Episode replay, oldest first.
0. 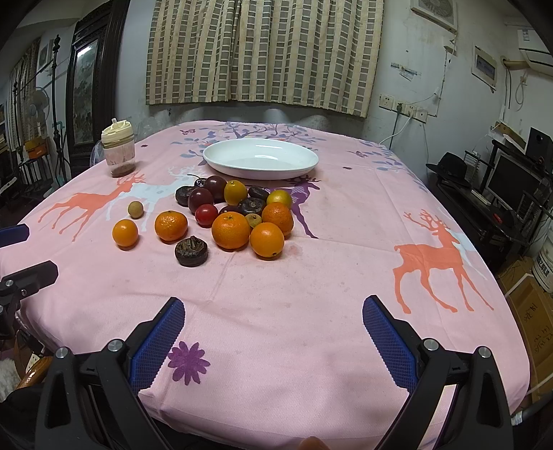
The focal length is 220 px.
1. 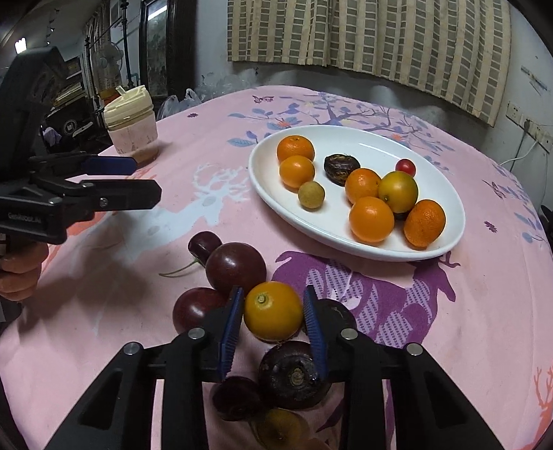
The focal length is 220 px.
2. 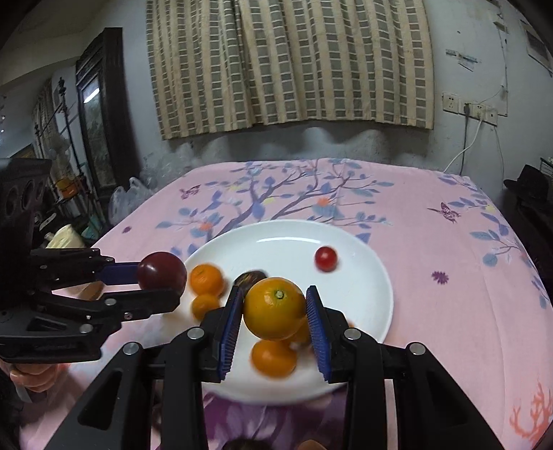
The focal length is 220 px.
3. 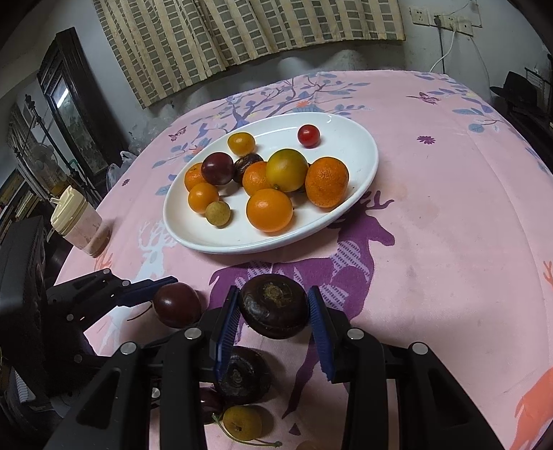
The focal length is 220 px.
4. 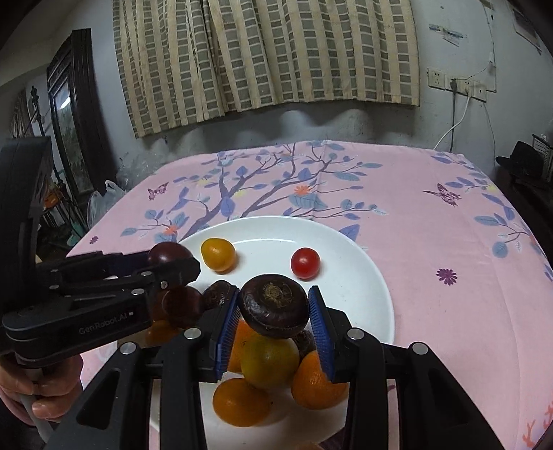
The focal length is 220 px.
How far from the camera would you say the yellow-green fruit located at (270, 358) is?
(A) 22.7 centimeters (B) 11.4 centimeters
(B)
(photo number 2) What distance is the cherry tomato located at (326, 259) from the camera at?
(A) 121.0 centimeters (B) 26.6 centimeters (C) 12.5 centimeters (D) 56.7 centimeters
(B)
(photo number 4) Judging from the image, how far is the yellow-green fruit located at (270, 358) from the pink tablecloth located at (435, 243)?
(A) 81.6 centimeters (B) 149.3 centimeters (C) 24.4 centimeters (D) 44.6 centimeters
(C)
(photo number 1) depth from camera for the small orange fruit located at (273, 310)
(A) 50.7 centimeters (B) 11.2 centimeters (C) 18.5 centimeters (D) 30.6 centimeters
(B)
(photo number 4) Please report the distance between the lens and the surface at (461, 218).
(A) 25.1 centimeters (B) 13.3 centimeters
(A)
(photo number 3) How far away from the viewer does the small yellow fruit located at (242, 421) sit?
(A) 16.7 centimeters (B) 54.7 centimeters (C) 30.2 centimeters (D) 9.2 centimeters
(D)
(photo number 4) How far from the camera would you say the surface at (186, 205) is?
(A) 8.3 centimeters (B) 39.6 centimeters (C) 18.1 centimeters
(B)
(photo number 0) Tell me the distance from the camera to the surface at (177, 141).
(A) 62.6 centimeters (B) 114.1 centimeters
(A)
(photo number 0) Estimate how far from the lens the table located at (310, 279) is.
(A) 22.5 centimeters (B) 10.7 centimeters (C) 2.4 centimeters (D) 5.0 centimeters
(A)
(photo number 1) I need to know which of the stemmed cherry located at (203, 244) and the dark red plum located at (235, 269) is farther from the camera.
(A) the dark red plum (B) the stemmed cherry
(B)
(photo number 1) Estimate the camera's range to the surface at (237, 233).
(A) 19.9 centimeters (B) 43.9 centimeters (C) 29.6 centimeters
(A)
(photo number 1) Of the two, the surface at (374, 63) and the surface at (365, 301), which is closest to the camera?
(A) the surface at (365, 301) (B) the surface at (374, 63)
(A)
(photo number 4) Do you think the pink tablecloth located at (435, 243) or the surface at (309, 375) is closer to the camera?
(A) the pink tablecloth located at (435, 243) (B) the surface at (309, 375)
(B)
